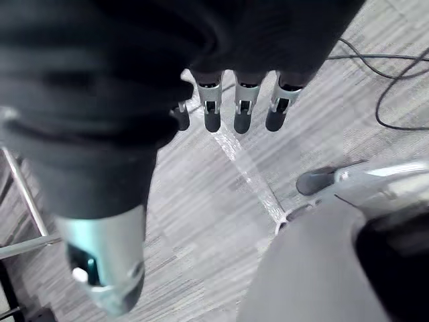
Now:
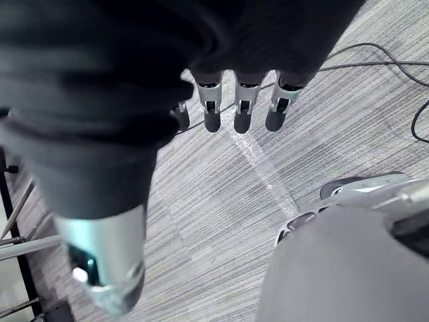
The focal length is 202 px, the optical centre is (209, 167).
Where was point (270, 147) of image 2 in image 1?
[248, 142]
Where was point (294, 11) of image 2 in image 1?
on the gripper
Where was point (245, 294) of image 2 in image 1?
[230, 286]
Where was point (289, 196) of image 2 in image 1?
[268, 189]
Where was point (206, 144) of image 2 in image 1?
[185, 140]
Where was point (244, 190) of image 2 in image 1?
[225, 184]
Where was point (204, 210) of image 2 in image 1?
[186, 207]
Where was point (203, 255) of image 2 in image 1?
[188, 252]
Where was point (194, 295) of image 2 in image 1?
[180, 292]
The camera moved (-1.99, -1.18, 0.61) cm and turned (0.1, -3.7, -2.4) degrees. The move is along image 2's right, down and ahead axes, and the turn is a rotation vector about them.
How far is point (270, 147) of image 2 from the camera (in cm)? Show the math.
Match in image 1: (248, 142)
Lens distortion: small
Without the rotation = (248, 142) rotated by (-0.1, 3.7, 2.4) degrees = (263, 144)
Shift in x = 263 - 270 = -7 px, too small to triangulate
Depth ≈ 59.0 cm
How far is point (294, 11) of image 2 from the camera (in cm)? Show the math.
Match in image 1: it moves with the camera, so can't triangulate
Depth ≈ 6.1 cm
